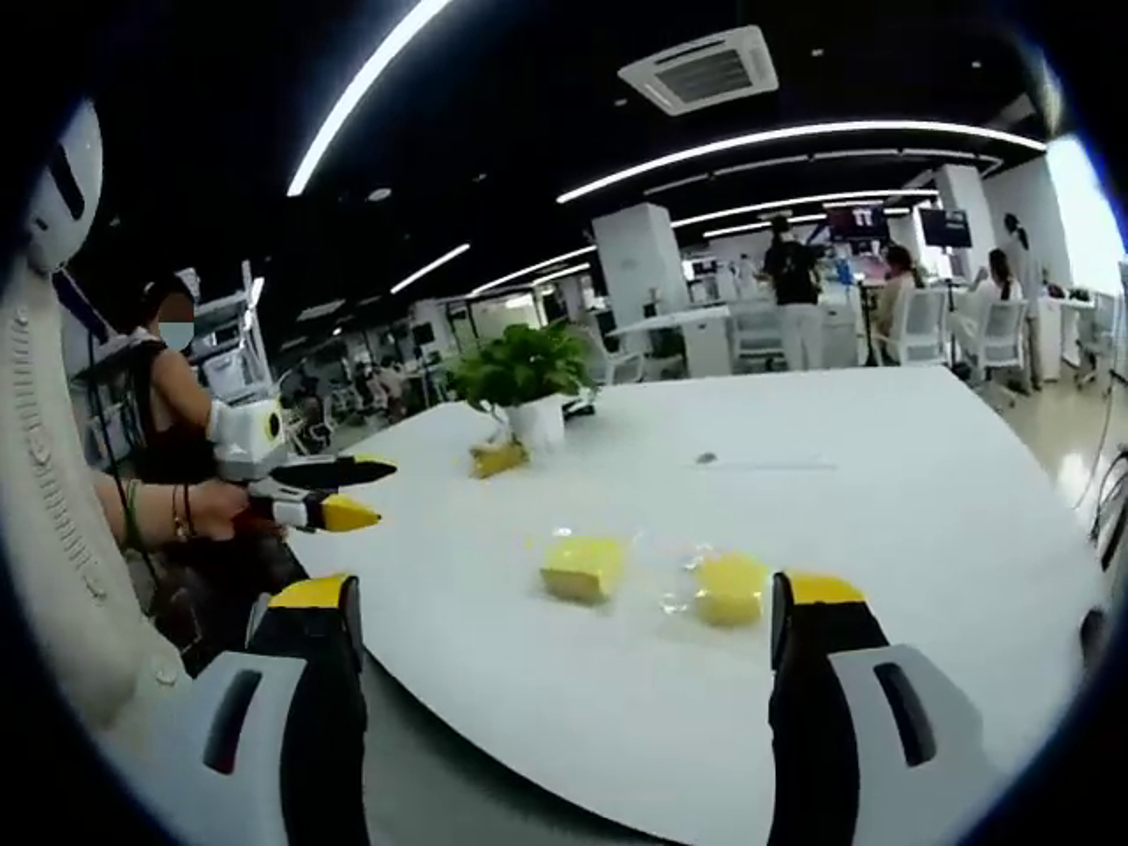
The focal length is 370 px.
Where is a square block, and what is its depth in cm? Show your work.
Position in the image: (584, 566)
Endpoints: (541, 570), (623, 570)
Size in the image = 623 - 541 = 82 px
Actual size ≈ 9.9 cm
Distance = focal length * actual size / size in the image = 370 * 9.9 / 82 = 44.7 cm
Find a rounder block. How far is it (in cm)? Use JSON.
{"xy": [730, 586], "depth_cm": 32.7}
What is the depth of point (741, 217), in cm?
510.4
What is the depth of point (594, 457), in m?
0.832
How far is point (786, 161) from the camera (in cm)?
369.8
